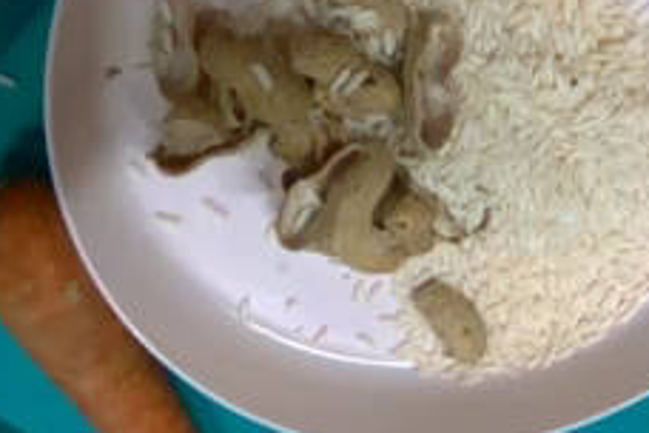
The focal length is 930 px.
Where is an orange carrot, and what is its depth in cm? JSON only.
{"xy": [41, 294], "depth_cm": 20.3}
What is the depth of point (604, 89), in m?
0.213
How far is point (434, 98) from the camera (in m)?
0.202
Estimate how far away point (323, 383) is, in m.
0.237
